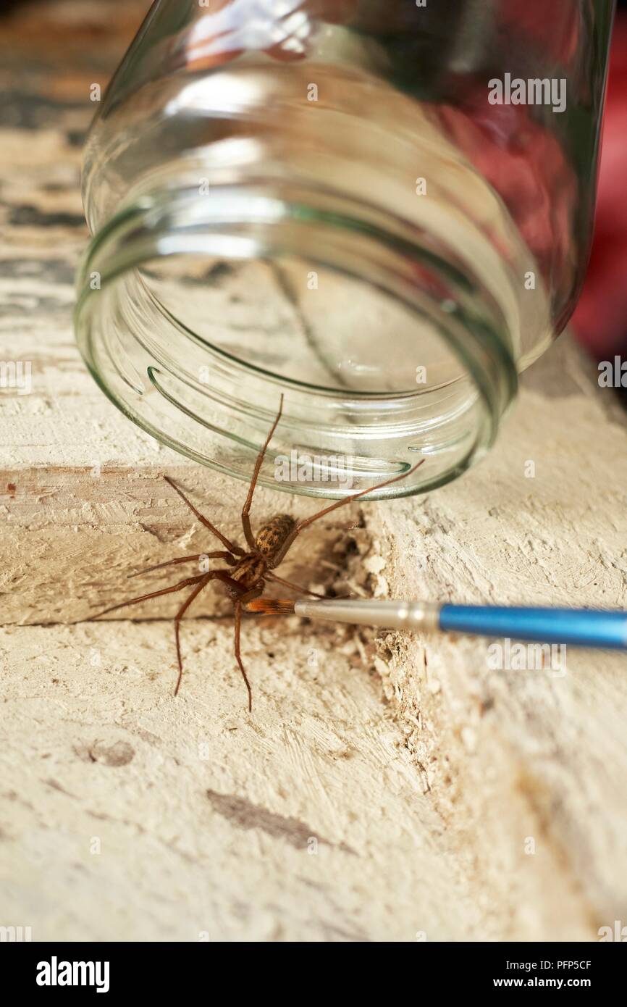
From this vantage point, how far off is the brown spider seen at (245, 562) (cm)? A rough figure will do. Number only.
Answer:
19
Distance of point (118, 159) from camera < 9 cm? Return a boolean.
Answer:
False
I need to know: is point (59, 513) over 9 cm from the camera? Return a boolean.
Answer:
True
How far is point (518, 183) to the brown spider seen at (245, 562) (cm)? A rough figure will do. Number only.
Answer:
6
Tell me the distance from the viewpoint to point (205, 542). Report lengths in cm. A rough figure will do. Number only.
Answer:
19
